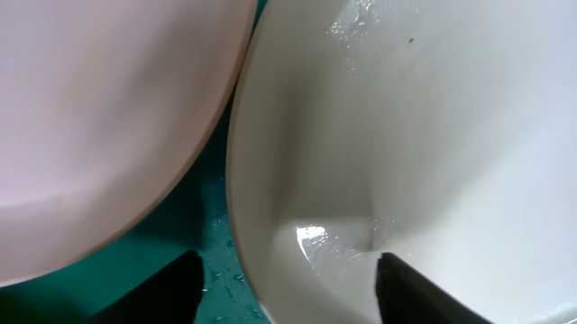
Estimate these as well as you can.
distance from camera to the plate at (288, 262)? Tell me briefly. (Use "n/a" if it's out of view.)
Estimated at 10.0cm.
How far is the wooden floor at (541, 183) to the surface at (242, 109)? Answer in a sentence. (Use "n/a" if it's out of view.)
n/a
